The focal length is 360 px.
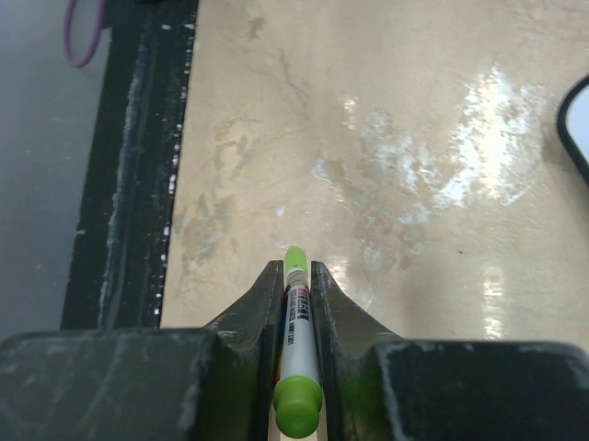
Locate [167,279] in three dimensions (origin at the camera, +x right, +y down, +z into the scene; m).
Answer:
(-0.120, 0.048, 0.322)

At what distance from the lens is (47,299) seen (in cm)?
36.1

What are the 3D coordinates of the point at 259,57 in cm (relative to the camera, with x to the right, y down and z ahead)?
(-3.9, -15.5, 33.1)

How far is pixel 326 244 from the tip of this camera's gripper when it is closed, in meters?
0.13

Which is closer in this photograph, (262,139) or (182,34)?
(262,139)

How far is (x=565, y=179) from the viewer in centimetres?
22.7

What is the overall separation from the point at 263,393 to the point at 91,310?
334mm

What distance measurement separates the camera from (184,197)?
1.088 ft

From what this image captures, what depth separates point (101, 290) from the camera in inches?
13.22

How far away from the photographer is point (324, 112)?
297 mm

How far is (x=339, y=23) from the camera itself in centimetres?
30.7

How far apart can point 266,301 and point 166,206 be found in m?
0.27

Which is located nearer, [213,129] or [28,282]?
[213,129]

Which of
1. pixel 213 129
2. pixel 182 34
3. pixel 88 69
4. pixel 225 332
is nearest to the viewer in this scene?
pixel 225 332

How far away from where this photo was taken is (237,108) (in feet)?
1.08

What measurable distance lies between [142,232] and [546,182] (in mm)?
325

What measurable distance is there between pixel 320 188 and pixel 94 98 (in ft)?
0.94

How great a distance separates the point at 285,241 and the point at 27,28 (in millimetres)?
461

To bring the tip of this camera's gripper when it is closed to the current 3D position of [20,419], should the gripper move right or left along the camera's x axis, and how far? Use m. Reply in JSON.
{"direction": "left", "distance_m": 0.022}

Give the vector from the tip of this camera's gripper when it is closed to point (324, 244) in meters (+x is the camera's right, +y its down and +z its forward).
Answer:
(0.019, -0.004, 0.126)

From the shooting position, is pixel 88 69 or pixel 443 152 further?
pixel 88 69

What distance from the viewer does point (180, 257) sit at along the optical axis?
32.1 centimetres

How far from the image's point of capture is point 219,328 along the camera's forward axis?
80mm

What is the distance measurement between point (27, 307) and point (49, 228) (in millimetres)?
84

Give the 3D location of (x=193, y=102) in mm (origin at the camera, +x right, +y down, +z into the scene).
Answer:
(-105, -120, 349)

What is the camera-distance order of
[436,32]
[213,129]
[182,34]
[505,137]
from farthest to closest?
[182,34], [213,129], [436,32], [505,137]

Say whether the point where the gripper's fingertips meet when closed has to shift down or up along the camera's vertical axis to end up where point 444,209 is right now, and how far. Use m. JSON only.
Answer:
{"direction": "up", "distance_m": 0.030}
